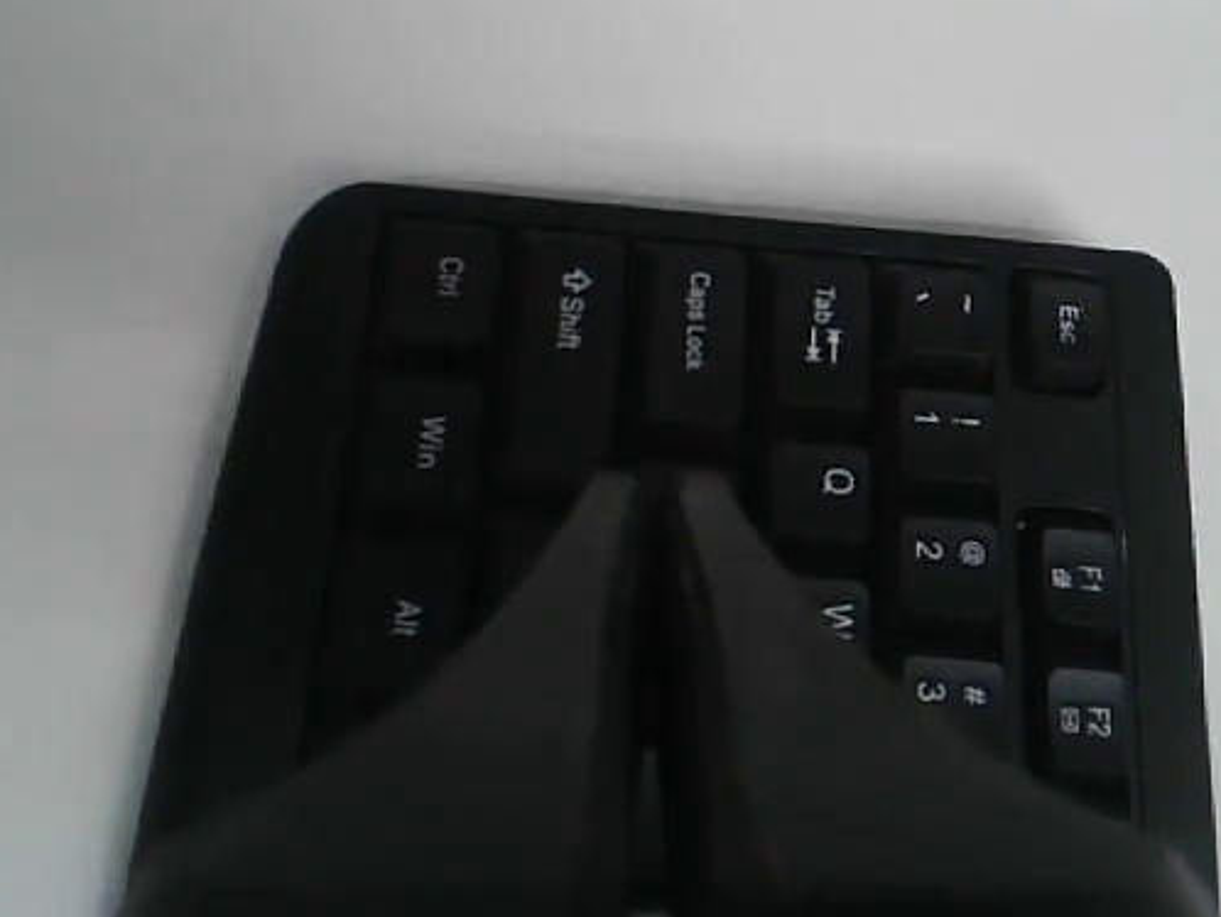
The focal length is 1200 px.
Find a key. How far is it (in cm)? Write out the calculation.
Position in the image: (567, 351)
Opposite edges: (556, 486), (574, 236)
Apparent size = √((574 − 556)² + (486 − 236)²) = 251 px
Real size ≈ 3.8 cm
Distance from the camera = focal length × real size ÷ apparent size = 1200 × 3.8 ÷ 251 = 18.2 cm
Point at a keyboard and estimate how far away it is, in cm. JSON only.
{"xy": [942, 418], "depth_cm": 17.9}
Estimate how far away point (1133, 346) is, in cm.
19.0
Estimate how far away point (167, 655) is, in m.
0.176
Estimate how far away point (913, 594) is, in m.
0.171
